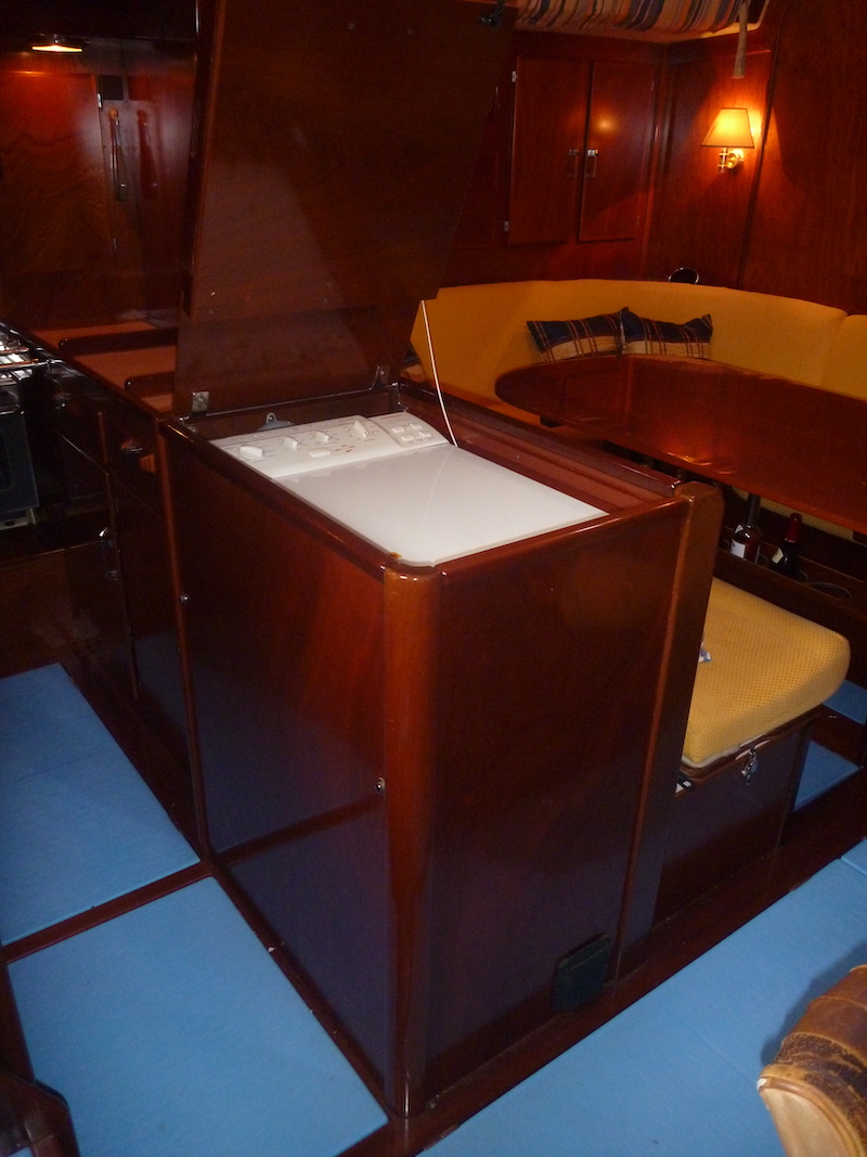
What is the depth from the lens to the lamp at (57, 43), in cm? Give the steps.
Opposite edges: (30, 45), (84, 47)
Actual span parallel to the image plane: about 12.2 cm
Span in pixels = sqrt((84 - 30)^2 + (47 - 45)^2) = 54 px
Focal length: about 930 px
Depth = focal length * actual span / span in pixels = 930 * 12.2 / 54 = 210.1 cm
